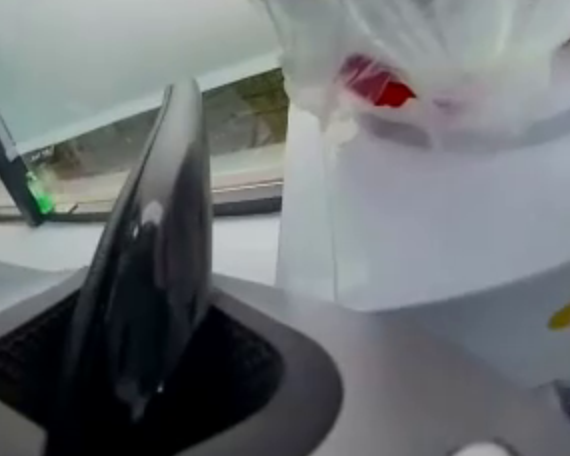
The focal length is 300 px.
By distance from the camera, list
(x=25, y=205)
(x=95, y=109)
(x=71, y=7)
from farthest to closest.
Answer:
(x=25, y=205) → (x=95, y=109) → (x=71, y=7)

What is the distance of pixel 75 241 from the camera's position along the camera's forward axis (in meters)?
0.982

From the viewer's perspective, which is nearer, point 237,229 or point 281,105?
point 281,105

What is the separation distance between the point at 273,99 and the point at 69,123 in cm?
72.8

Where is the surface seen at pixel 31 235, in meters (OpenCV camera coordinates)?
(-1.086, 0.112, 1.065)

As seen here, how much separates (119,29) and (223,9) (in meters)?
0.311

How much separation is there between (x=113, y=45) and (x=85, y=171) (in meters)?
0.576

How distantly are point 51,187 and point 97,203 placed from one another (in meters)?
0.291

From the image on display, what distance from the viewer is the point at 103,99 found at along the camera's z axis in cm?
76.8

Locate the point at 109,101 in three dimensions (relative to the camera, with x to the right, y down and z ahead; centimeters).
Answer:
(-52.5, -38.0, 77.1)

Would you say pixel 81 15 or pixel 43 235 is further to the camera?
pixel 43 235

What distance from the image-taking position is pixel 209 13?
601mm

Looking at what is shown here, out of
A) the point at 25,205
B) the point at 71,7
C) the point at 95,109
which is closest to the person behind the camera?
the point at 71,7

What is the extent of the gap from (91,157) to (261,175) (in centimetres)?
64.2

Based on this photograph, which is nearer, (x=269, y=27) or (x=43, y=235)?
(x=269, y=27)

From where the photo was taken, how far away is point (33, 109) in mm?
800

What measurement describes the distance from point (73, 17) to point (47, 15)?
0.370ft

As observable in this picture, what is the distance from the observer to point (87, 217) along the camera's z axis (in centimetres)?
104.8

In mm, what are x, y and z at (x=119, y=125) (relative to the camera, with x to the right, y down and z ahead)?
(-524, -321, 847)

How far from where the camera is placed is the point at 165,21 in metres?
0.608

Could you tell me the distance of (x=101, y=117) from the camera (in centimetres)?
81.5

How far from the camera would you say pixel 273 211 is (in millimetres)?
913

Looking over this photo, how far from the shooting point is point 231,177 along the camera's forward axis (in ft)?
3.167
